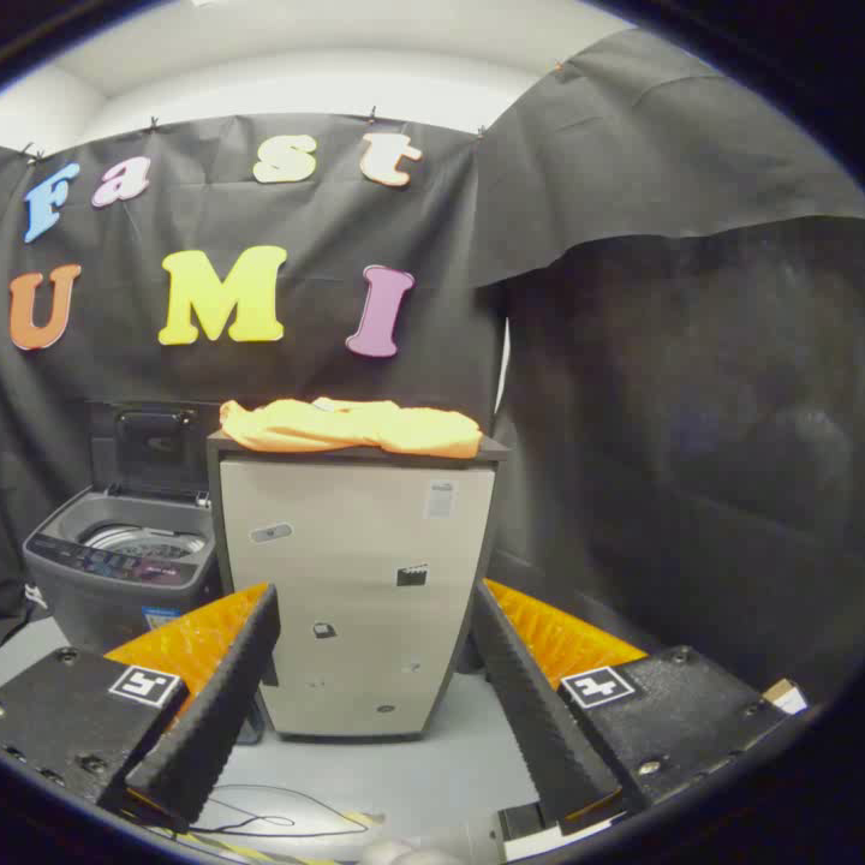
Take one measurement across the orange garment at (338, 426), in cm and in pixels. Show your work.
Real size ≈ 34.3 cm
Edges: (220, 423), (482, 431)
Size in the image = √((482 - 220)² + (431 - 423)²) = 262 px
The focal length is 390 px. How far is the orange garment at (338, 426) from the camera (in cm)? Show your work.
Depth = focal length · real size / size in the image = 390 · 34.3 / 262 = 51.1 cm
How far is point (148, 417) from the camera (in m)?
0.685
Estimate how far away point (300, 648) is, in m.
0.529
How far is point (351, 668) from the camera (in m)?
0.554
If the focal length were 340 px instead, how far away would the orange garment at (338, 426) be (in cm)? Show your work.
Depth = focal length · real size / size in the image = 340 · 34.3 / 262 = 44.5 cm
